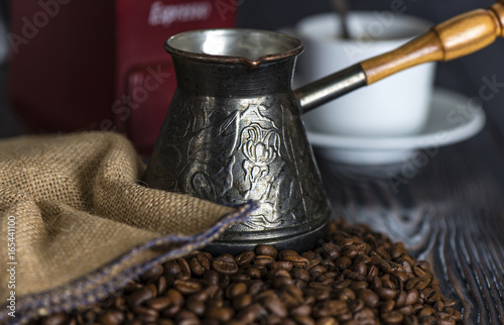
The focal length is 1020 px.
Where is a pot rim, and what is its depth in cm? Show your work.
Position in the image: (235, 45)
Edge pixels: (164, 44), (302, 46)
Size in pixels = sqrt((302 - 164)^2 + (46 - 44)^2) = 138 px
Real size: about 7.4 cm
Depth = focal length * real size / size in pixels = 1020 * 7.4 / 138 = 54.7 cm
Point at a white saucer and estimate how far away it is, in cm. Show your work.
Position in the image: (397, 149)
Edge pixels: (319, 153), (484, 113)
Size in pixels = sqrt((484 - 319)^2 + (153 - 113)^2) = 170 px
Real size: about 11.7 cm
Depth = focal length * real size / size in pixels = 1020 * 11.7 / 170 = 70.2 cm
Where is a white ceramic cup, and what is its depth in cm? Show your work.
Position in the image: (376, 98)
Edge pixels: (315, 15), (415, 132)
Size in pixels = sqrt((415 - 315)^2 + (132 - 15)^2) = 154 px
Real size: about 10.4 cm
Depth = focal length * real size / size in pixels = 1020 * 10.4 / 154 = 68.9 cm
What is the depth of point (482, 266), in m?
0.570
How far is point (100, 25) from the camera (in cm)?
64.1
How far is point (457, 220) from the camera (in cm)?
63.2
